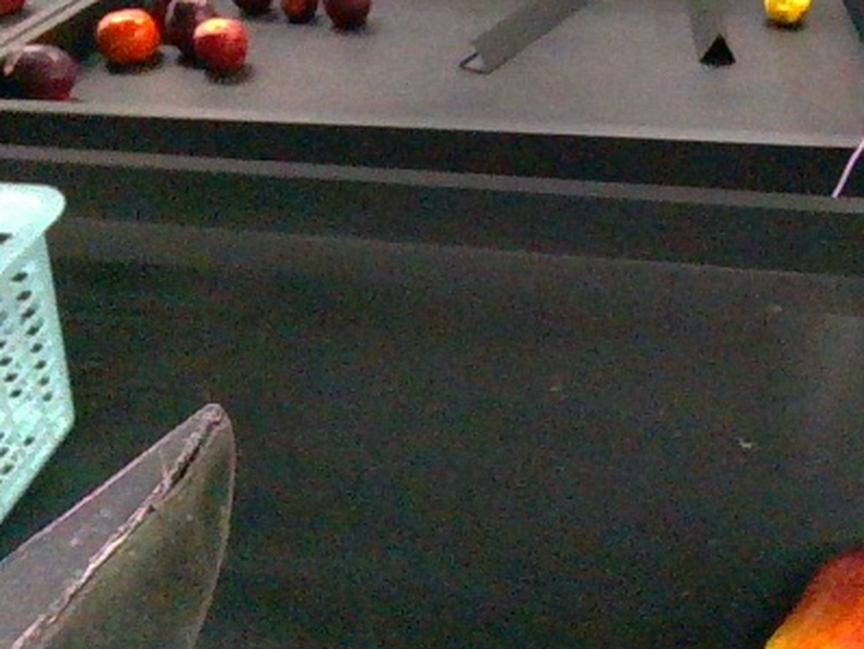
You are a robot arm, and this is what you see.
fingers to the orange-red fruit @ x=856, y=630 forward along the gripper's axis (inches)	8.3
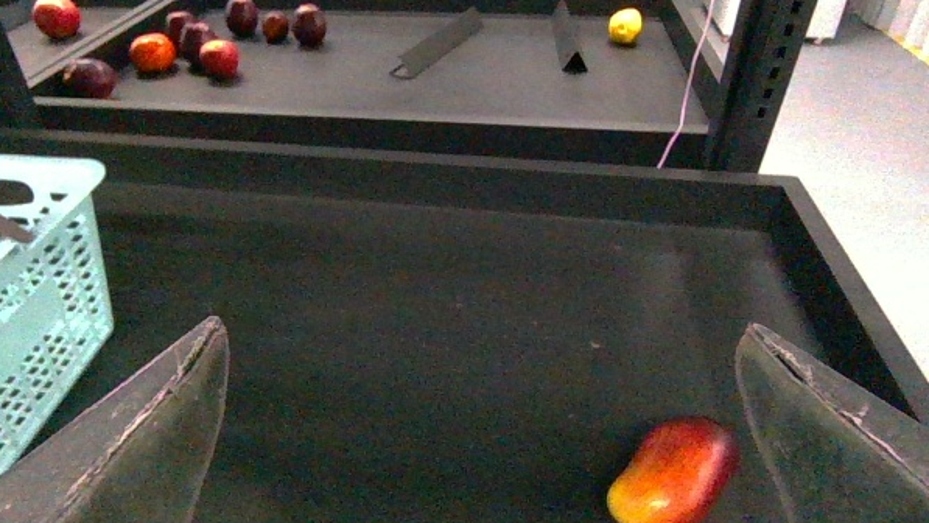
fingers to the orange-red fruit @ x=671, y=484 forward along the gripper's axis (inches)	8.1
